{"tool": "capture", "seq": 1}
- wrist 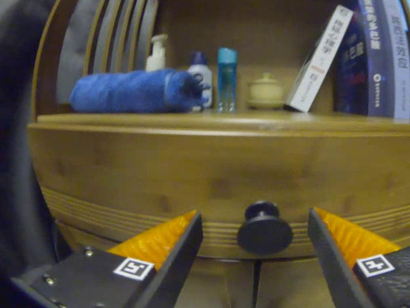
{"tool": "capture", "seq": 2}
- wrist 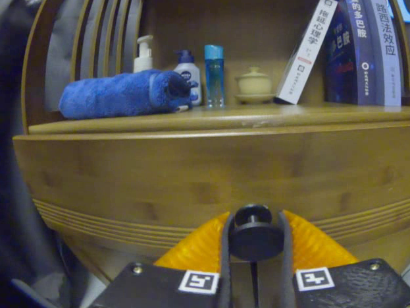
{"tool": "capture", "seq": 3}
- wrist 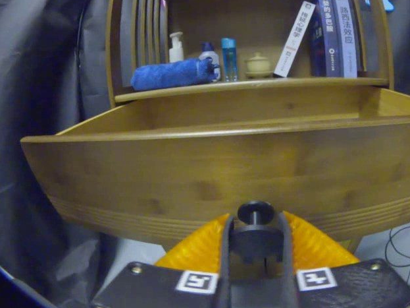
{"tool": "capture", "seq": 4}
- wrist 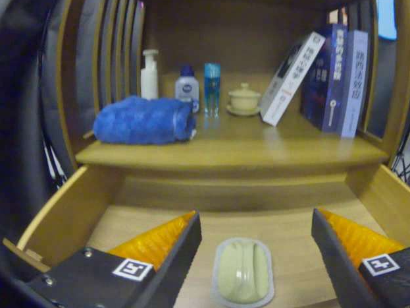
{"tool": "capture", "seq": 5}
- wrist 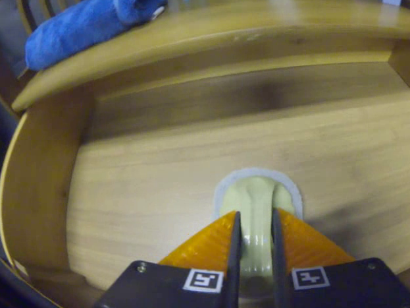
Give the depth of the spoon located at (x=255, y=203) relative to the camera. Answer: 13.7 cm
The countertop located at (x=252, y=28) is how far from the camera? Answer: 12.3 cm
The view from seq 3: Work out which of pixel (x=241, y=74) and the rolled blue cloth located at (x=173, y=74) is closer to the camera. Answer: The rolled blue cloth located at (x=173, y=74)
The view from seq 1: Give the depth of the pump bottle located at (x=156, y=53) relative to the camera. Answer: 40.7 cm
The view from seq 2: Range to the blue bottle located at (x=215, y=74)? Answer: 39.8 cm
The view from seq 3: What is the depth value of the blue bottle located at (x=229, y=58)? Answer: 54.3 cm
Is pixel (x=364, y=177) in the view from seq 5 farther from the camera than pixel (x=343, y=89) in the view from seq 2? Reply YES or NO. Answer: NO
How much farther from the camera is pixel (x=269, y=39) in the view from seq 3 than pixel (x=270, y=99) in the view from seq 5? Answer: 32.6 cm
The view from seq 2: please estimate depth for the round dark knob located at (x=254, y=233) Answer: 12.0 cm
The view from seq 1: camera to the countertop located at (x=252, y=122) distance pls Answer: 15.0 cm
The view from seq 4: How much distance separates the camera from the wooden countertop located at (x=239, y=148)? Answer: 33.6 cm
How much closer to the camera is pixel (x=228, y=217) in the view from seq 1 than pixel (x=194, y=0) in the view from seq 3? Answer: 38.3 cm
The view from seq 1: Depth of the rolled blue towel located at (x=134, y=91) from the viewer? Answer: 22.6 cm
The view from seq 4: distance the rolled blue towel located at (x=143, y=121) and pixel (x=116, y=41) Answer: 22.2 cm
